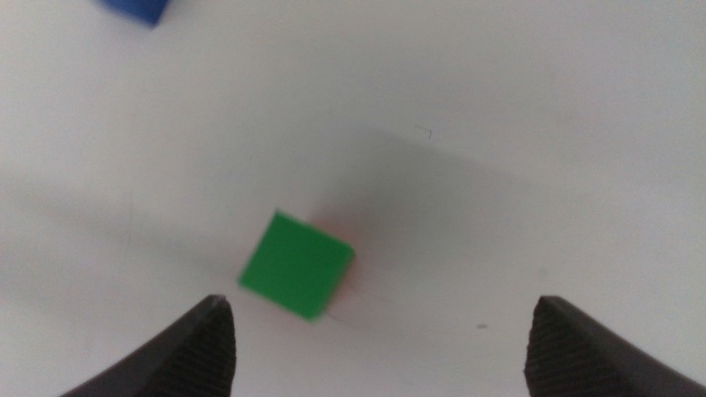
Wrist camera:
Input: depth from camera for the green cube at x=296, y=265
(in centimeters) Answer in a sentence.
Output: The range from the camera to the green cube at x=296, y=265 is 28.4 centimeters.
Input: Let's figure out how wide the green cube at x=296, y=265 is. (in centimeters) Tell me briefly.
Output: The green cube at x=296, y=265 is roughly 5.0 centimeters across.
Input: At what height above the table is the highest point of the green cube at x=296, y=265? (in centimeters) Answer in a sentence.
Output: Measured up from the table, the highest point of the green cube at x=296, y=265 is at 10.1 centimeters.
